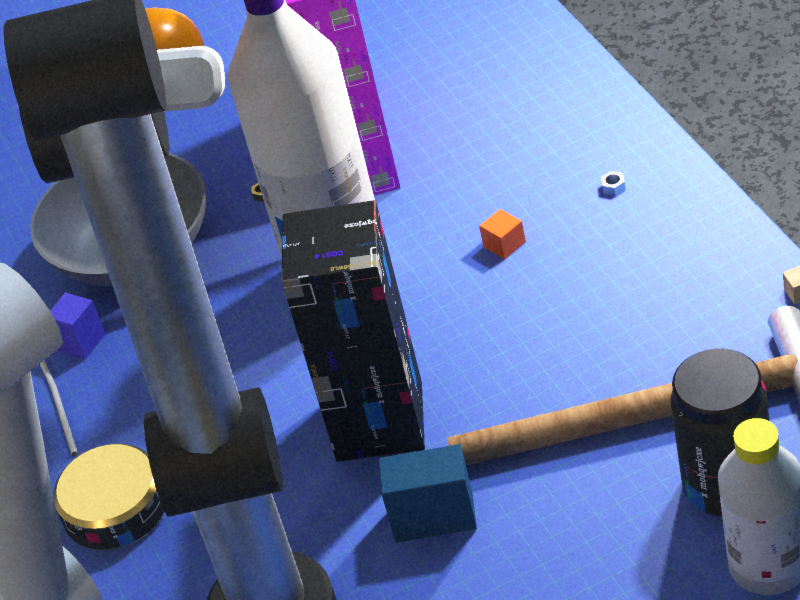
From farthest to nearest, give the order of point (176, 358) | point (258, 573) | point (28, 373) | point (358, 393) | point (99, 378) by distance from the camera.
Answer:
point (99, 378) → point (358, 393) → point (258, 573) → point (176, 358) → point (28, 373)

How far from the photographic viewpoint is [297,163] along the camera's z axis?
175.1cm

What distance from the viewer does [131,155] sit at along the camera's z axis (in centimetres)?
133.3

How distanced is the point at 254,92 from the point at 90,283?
286 mm

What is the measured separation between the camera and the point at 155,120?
1.369m

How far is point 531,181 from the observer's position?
1941mm

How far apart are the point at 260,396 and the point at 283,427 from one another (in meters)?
0.285

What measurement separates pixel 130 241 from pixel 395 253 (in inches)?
22.23

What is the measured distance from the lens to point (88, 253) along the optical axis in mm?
1970

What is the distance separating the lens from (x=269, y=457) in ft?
4.837

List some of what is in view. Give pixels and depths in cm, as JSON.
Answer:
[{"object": "can", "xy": [108, 497], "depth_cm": 172.2}, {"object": "jar", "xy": [712, 417], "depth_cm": 156.7}]

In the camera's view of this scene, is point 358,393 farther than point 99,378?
No

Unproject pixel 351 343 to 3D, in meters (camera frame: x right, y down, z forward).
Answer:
(-0.036, 0.032, 1.658)

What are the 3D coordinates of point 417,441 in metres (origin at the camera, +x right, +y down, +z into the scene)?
(0.014, 0.110, 1.737)

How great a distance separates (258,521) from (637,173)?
1.837 ft

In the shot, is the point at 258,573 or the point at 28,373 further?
the point at 258,573

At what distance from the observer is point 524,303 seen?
183.8cm

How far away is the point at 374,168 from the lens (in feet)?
6.375
